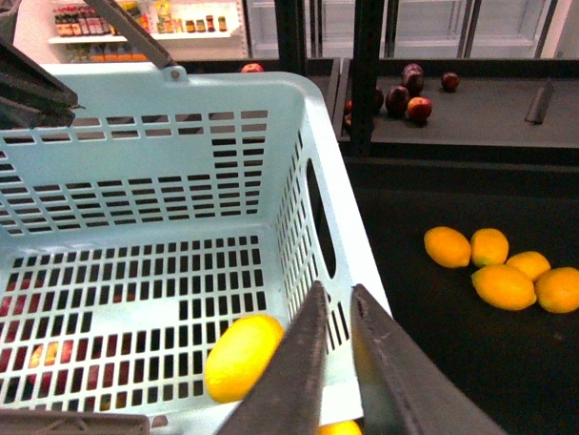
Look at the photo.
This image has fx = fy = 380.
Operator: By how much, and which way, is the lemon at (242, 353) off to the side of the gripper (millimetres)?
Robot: Maybe 62 millimetres to the left.
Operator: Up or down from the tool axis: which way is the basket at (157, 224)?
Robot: It's down in the gripper's frame.
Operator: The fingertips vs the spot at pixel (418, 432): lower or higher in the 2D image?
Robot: The fingertips are higher in the 2D image.
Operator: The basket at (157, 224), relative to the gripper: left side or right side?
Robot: Left.
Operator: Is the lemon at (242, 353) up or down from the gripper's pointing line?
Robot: The gripper should go down.
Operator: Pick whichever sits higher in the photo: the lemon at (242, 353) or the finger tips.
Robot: In the photo, the finger tips appear higher than the lemon at (242, 353).
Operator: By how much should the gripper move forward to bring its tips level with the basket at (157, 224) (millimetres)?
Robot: Roughly 296 millimetres ahead of the tips.
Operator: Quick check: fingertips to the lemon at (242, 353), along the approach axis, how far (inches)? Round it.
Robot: 6 inches.
